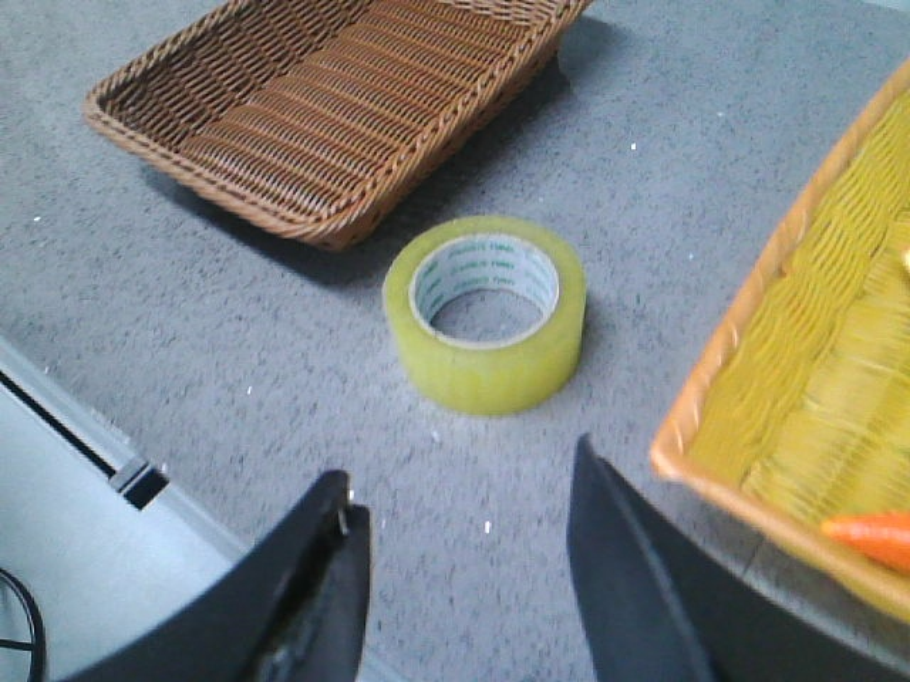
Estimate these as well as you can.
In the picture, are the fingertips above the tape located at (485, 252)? No.
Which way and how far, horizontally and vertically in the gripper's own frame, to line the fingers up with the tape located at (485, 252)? Shift 1.5cm right and 3.3cm down.
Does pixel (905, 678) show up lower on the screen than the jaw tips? Yes.
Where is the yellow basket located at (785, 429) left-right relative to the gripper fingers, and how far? Approximately 15.9cm right.
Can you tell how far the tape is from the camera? About 41.0cm from the camera.
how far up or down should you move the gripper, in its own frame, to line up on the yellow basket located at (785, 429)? Go 9.8cm down.
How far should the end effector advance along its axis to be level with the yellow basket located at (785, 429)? It's 20.9cm.
